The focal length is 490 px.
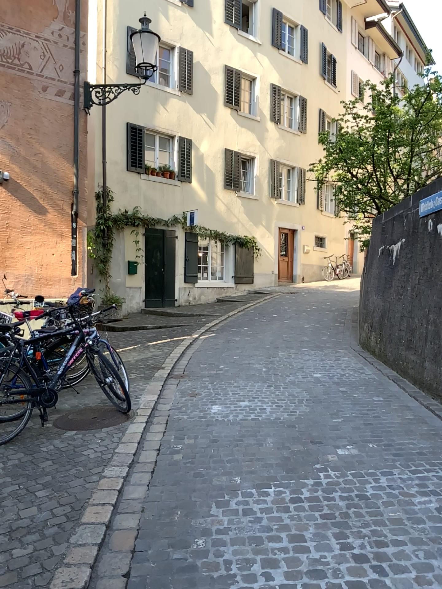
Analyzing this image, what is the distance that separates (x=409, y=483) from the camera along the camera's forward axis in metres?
3.15

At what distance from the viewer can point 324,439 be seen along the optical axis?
3939 mm

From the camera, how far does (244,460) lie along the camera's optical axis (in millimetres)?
3543

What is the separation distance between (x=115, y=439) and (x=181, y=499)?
1142 millimetres

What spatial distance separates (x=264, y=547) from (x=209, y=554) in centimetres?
28

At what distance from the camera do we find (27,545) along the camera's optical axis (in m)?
2.45

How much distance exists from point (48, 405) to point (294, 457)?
2.24m

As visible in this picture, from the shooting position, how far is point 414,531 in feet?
8.50

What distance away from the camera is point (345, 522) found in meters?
2.68

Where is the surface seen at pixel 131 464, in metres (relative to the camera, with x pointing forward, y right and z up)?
(3.47, -0.64, -1.22)

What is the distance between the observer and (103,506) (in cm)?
284

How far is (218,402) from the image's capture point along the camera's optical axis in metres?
4.94

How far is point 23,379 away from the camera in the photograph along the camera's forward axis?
423 cm

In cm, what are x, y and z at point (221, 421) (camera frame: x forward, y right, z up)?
(439, -1, -115)

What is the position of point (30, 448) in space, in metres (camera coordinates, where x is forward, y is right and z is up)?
(3.84, -1.50, -1.22)
